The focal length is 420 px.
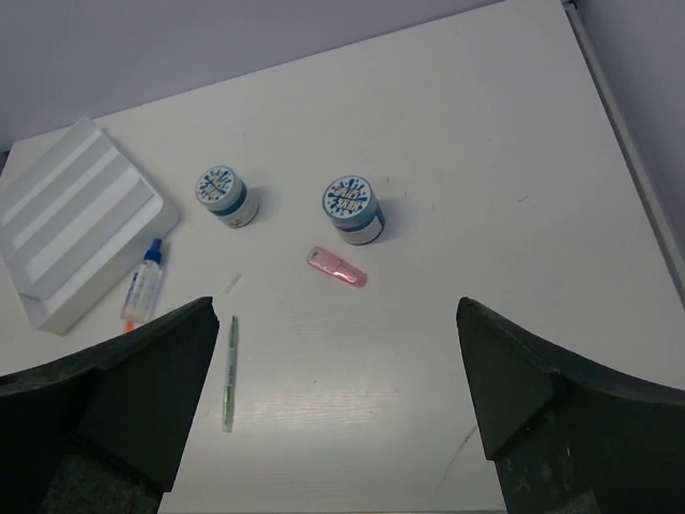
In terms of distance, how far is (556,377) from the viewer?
0.262ft

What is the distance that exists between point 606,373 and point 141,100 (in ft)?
3.028

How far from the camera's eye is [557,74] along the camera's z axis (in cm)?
57.4

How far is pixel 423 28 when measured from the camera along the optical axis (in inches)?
26.94

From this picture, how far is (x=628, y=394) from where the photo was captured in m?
0.067

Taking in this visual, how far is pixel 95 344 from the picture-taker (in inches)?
24.23

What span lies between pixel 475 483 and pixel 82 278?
2.104 feet

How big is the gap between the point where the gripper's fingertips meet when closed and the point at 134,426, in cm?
7.3

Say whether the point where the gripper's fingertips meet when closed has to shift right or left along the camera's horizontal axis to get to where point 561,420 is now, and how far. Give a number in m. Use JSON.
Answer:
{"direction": "right", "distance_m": 0.044}

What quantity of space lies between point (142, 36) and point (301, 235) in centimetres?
44.7

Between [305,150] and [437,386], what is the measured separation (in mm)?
395

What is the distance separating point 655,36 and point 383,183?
0.355m

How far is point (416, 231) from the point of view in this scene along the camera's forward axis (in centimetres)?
54.0

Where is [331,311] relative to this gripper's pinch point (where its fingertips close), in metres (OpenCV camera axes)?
(-0.020, 0.053, 0.381)

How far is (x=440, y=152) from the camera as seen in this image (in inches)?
22.75

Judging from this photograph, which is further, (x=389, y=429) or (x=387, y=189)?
(x=387, y=189)

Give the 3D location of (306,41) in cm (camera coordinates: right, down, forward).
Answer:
(-7.8, -36.5, 71.7)

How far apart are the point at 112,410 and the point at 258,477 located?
0.450 m

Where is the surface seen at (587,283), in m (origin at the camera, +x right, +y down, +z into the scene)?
(0.257, 0.032, 0.456)

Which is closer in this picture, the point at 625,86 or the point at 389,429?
the point at 389,429

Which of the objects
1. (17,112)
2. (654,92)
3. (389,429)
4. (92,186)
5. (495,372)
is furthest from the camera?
(17,112)

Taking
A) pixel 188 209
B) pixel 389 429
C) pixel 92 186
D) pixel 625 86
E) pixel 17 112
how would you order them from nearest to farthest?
pixel 389 429
pixel 625 86
pixel 188 209
pixel 92 186
pixel 17 112

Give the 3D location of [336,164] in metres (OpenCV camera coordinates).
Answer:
(-0.023, -0.132, 0.622)

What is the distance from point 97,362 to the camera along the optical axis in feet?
0.286

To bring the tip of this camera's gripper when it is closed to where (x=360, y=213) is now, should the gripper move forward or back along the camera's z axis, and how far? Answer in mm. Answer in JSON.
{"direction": "forward", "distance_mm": 344}

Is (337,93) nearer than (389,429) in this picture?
No

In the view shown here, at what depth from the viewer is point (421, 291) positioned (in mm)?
506
